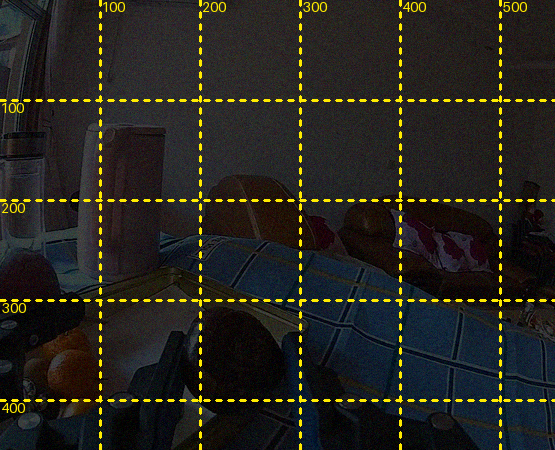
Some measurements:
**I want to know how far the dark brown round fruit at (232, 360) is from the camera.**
Estimated at 10cm.

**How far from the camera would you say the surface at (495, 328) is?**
About 34cm from the camera.

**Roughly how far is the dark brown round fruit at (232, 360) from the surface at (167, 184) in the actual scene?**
Looks like 249cm.

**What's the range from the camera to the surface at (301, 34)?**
Roughly 236cm.

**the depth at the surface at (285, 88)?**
246cm.

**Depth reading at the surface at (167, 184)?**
Looks like 241cm.

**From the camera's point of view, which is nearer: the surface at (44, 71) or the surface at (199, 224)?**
The surface at (44, 71) is closer.

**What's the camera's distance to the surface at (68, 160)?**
The camera is 213cm from the surface at (68, 160).

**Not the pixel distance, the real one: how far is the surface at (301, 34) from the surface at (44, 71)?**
Around 203cm, point to point.

